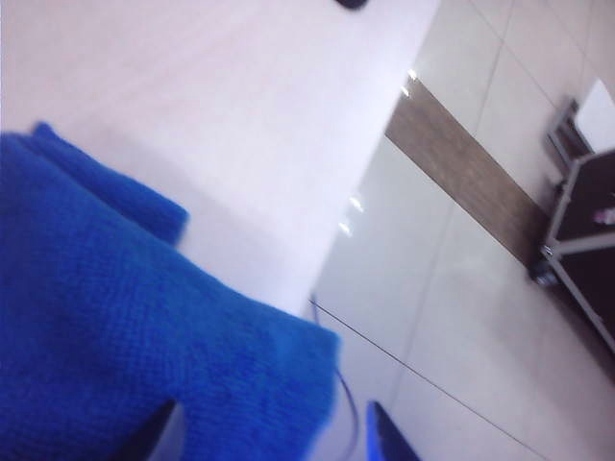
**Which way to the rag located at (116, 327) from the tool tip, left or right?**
left

